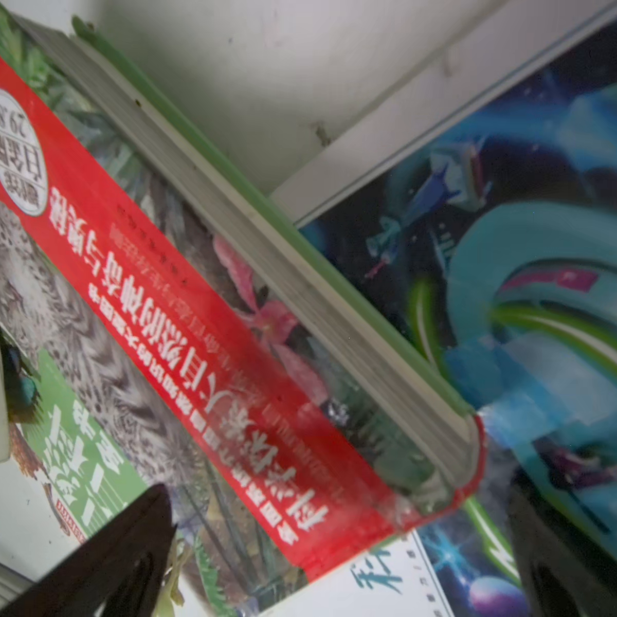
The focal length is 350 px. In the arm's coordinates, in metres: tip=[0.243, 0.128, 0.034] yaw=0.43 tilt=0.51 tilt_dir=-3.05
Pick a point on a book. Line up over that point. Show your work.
Book: at (293, 466)
Going straight down, the gripper lands at: (334, 504)
Gap right in the picture ≈ -0.012 m
Gap up in the picture ≈ 0.010 m
Picture right, in the arm's axes = (cos(yaw), sin(yaw)) = (cos(0.43), sin(0.43)) = (0.909, 0.417)
Picture up, in the arm's axes = (-sin(yaw), cos(yaw)) = (-0.417, 0.909)
Move = gap right · picture right + gap up · picture up = -0.012 · (0.909, 0.417) + 0.010 · (-0.417, 0.909) = (-0.015, 0.004) m
Target = tip + move = (0.243, 0.128) + (-0.015, 0.004) = (0.228, 0.132) m
Distance to move = √((-0.015)² + 0.004²) = 0.016 m
Lined up before moving (within 0.02 m)? 0.016 < 0.02, so yes
